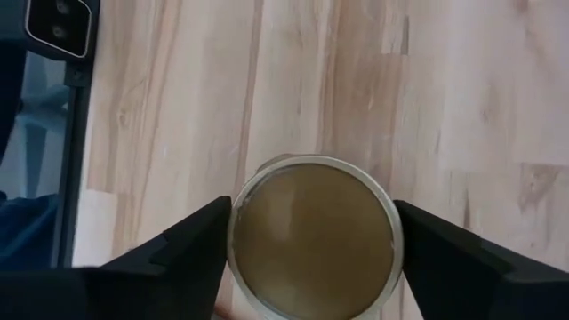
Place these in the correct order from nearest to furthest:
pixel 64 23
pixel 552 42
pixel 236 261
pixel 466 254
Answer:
pixel 466 254
pixel 236 261
pixel 552 42
pixel 64 23

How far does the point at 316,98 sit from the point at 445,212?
11.7cm

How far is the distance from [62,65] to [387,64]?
0.881 feet

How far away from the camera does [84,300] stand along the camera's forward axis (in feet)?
0.12

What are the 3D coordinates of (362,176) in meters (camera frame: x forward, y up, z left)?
(0.091, -0.004, -0.024)

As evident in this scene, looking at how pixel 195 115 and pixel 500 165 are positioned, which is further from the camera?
pixel 195 115

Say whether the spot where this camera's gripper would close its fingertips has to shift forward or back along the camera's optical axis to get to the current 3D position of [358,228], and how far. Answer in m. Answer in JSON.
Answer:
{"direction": "back", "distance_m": 0.019}

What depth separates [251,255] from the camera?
93 millimetres

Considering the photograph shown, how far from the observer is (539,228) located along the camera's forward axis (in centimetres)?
18.2

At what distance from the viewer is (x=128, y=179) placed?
23.1cm

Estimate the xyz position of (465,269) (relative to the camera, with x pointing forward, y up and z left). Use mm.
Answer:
(67, -25, -42)

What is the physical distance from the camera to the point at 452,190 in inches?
7.50

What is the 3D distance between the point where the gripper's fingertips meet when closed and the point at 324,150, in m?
0.10

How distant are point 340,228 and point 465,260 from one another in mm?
34

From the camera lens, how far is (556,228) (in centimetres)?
18.0

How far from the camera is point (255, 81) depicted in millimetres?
214

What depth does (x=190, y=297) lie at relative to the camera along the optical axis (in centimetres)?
6.9

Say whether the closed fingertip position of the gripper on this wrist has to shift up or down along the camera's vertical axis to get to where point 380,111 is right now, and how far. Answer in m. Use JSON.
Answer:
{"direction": "up", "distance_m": 0.054}

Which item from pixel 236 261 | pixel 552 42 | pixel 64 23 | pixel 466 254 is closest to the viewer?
pixel 466 254

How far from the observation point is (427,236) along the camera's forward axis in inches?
3.20

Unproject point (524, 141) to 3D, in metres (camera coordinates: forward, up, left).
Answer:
(0.184, 0.013, -0.154)

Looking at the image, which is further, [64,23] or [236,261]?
[64,23]

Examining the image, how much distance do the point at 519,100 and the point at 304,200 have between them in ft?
0.59

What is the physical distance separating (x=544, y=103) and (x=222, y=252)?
217mm

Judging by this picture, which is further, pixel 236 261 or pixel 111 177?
pixel 111 177

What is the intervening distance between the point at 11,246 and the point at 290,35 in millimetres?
483

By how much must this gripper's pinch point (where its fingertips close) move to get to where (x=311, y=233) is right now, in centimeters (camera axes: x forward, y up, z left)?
(-1.8, -0.4, 0.2)
